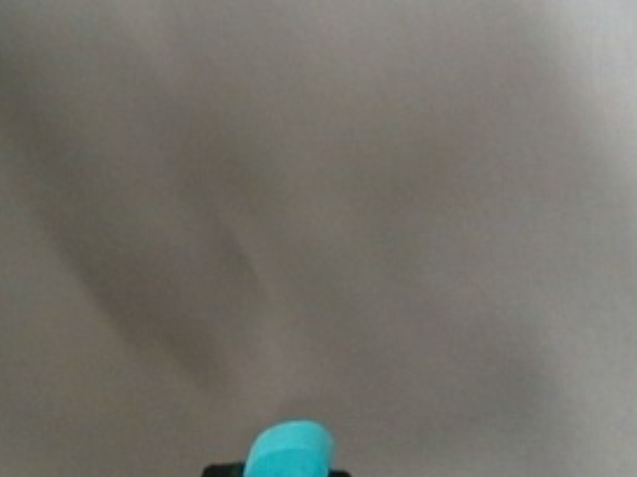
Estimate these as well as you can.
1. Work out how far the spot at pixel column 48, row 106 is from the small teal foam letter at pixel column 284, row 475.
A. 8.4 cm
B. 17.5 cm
A
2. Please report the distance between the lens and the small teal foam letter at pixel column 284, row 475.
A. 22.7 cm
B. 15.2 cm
B
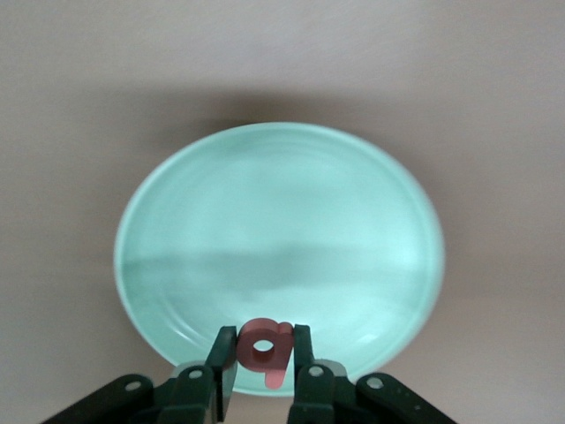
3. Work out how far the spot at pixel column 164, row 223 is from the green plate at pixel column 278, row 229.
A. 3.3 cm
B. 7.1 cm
B
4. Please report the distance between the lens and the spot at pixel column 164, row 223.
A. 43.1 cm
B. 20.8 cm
B
